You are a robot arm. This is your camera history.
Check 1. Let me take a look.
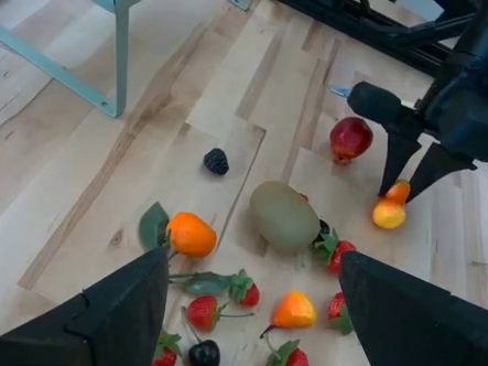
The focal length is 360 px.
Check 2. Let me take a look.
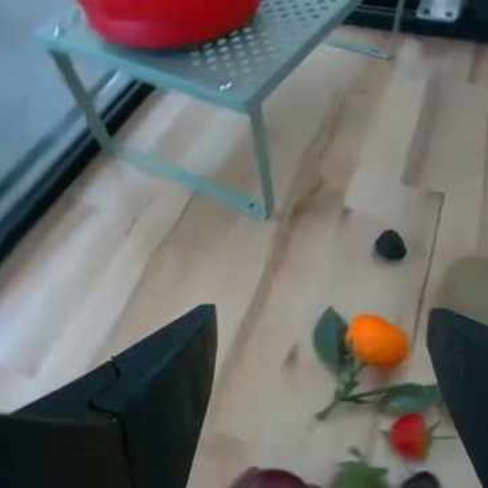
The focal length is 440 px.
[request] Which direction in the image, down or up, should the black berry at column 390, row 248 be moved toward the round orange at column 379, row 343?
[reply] Down.
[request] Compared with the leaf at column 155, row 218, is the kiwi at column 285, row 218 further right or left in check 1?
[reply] Right.
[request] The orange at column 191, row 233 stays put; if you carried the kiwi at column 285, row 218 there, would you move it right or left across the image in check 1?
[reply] Left.
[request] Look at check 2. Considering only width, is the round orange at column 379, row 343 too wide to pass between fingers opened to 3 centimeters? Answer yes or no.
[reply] Yes.
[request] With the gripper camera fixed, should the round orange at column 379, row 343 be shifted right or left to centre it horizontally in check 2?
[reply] Left.
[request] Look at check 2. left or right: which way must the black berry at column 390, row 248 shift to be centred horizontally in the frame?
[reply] Left.
